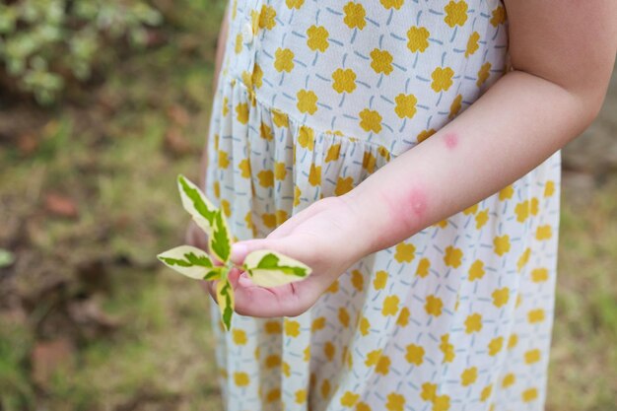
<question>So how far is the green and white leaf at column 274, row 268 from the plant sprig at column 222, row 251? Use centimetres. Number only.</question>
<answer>4</answer>
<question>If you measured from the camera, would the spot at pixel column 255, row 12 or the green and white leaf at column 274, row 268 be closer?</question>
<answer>green and white leaf at column 274, row 268</answer>
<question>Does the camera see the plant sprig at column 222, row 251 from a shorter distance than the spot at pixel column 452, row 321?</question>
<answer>Yes.</answer>
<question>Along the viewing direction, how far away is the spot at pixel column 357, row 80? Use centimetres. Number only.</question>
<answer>91</answer>
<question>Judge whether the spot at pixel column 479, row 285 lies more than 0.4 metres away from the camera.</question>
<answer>Yes.</answer>
